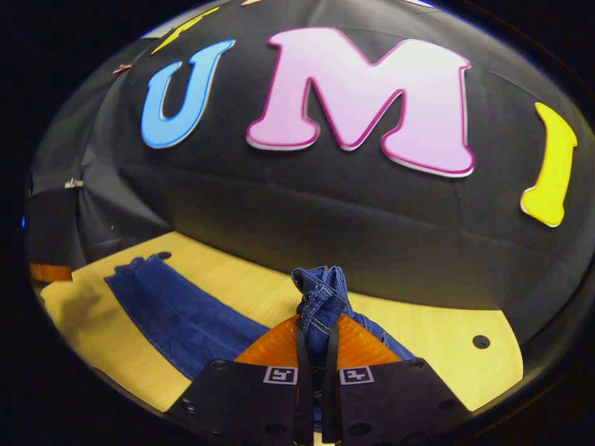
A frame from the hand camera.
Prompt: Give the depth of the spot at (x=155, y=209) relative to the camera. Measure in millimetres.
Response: 583

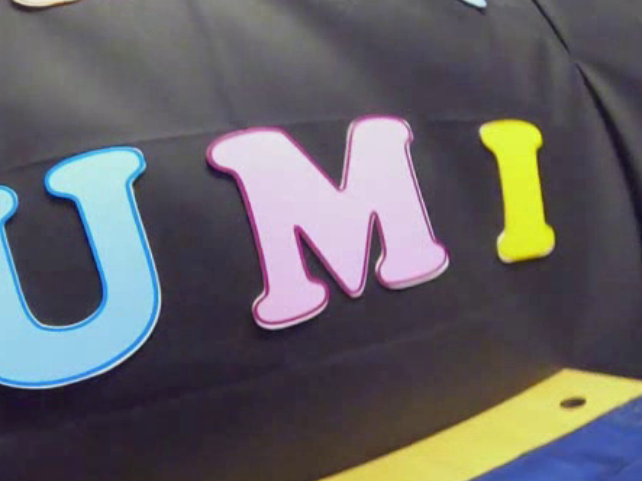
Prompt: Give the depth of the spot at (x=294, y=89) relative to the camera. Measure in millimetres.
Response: 656

